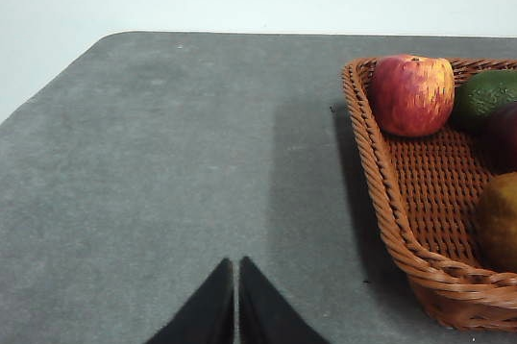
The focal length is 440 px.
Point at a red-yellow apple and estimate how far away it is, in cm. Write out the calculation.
Position in the image: (412, 87)
Edges: (405, 136), (415, 56)
Span in pixels = sqrt((415 - 405)**2 + (136 - 56)**2) = 81 px
Physical span ~ 6.8 cm
Distance = focal length * physical span / span in pixels = 440 * 6.8 / 81 = 36.9 cm
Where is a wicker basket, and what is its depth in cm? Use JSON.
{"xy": [427, 182], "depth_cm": 33.8}
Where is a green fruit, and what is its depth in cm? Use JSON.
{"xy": [489, 90], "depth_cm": 36.9}
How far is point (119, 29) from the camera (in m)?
0.704
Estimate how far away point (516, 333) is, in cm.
23.6
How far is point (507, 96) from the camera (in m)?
0.360
